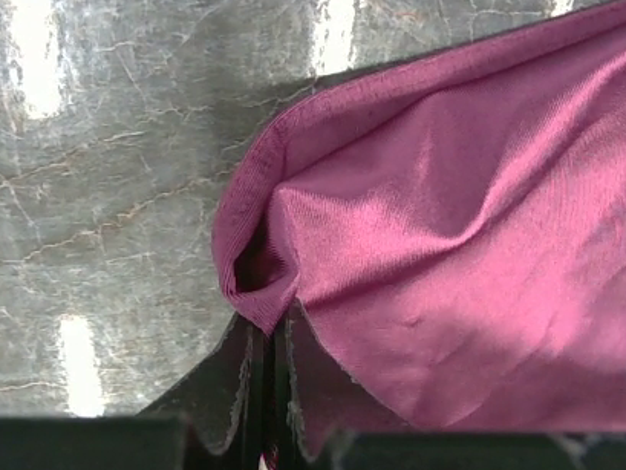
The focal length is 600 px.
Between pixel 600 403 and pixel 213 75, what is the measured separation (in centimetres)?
20.2

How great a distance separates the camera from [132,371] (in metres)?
0.200

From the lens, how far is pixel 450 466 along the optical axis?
0.033 m

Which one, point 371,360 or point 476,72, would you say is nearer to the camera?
point 476,72

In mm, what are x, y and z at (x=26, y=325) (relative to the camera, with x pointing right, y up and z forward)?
(-90, -28, 182)

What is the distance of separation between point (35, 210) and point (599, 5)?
0.526 ft

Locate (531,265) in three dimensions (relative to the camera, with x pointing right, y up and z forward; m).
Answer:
(0.071, -0.010, 0.199)

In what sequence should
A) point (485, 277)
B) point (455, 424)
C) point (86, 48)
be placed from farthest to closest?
point (455, 424) → point (485, 277) → point (86, 48)

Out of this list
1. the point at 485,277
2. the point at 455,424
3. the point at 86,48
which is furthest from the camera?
the point at 455,424

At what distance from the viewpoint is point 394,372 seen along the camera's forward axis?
21.4 cm

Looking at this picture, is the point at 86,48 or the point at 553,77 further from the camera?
the point at 553,77

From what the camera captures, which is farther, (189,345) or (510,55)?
(189,345)

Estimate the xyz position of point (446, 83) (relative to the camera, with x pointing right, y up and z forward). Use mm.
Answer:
(35, 41, 163)

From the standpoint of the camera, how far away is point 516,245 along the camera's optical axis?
19.1 centimetres

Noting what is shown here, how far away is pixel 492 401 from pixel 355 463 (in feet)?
0.722

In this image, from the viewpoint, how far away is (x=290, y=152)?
0.532ft

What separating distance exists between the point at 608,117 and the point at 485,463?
16.2 cm

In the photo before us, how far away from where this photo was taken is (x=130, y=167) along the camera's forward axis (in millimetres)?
160

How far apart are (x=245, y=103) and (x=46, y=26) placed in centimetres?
5.1

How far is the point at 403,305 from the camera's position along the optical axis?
0.195m

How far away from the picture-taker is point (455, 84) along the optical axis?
164 mm

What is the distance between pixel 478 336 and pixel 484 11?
111 millimetres

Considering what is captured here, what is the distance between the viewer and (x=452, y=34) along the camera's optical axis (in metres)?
0.156
